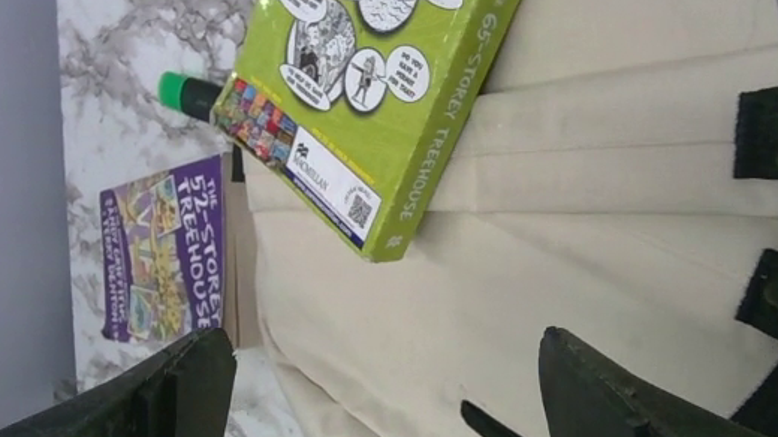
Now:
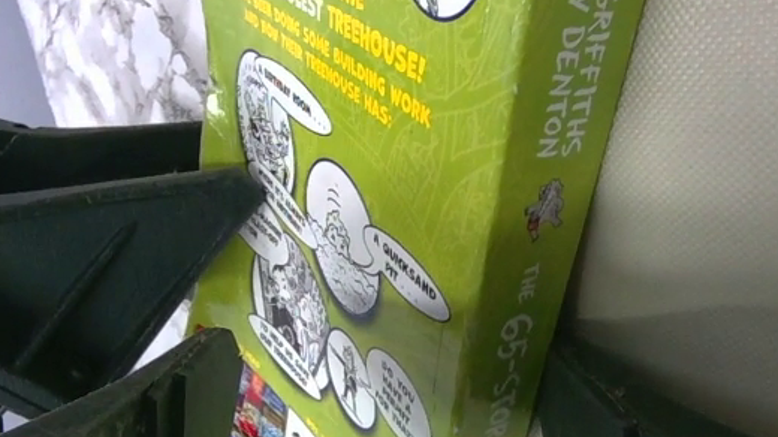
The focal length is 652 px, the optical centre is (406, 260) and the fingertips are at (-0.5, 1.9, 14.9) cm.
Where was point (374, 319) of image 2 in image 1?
[403, 27]
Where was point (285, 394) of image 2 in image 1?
[297, 116]
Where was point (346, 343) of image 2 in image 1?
[370, 55]
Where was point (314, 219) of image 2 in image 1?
out of view
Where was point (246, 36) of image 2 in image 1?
out of view
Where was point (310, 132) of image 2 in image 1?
out of view
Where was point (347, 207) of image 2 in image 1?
out of view
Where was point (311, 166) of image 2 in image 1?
out of view
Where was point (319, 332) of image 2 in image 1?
[342, 59]
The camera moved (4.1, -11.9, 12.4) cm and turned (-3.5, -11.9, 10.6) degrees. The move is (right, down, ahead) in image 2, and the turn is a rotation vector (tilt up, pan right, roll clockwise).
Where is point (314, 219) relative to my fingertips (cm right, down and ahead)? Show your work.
In image 1: out of view, so can't triangulate
Estimated depth ≈ 15.2 cm
Right of the camera = (x - centre x) × depth / focal length = (314 - 406) × 15.2 / 652 = -2.1 cm
Down from the camera = (y - centre y) × depth / focal length = (219 - 260) × 15.2 / 652 = -1.0 cm
Offset = (right, down, depth) - fingertips = (-2.1, -1.0, 15.2) - (-0.5, 1.9, 14.9) = (-1.6, -2.9, 0.3) cm
Between the fingers? no
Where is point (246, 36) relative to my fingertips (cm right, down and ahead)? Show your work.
In image 1: out of view, so can't triangulate
Estimated depth ≈ 15.7 cm
Right of the camera = (x - centre x) × depth / focal length = (246 - 406) × 15.7 / 652 = -3.9 cm
Down from the camera = (y - centre y) × depth / focal length = (36 - 260) × 15.7 / 652 = -5.4 cm
Offset = (right, down, depth) - fingertips = (-3.9, -5.4, 15.7) - (-0.5, 1.9, 14.9) = (-3.4, -7.3, 0.8) cm
Between the fingers? no
